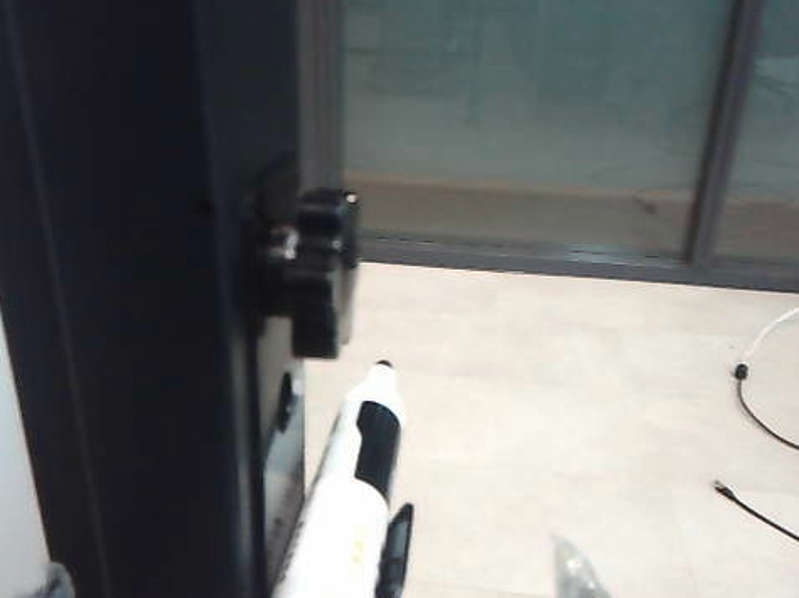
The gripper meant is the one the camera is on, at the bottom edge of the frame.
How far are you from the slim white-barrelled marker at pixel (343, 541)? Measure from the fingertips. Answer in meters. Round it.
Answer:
0.02 metres
